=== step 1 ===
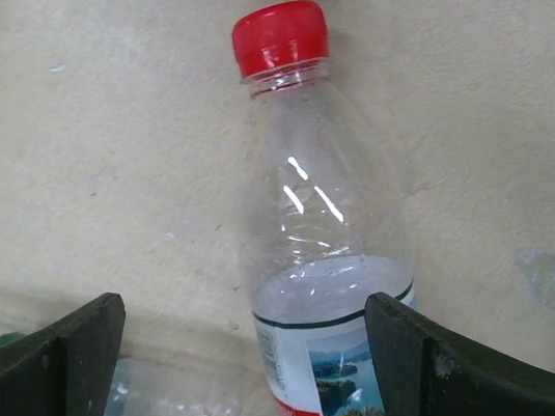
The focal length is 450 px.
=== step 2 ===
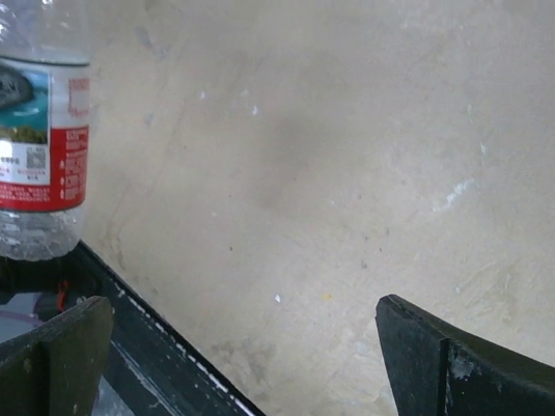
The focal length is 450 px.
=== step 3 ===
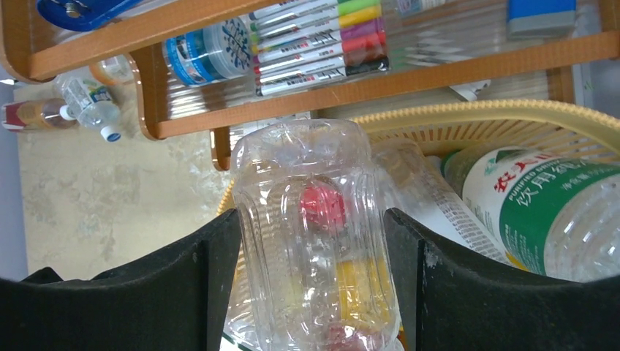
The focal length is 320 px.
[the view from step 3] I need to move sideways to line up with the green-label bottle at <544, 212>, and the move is 0.10 meters right.
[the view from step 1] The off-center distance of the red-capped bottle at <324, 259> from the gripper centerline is 0.03 meters right.
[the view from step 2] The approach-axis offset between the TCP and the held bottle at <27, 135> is 0.13 meters.
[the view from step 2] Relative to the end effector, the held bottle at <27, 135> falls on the left.
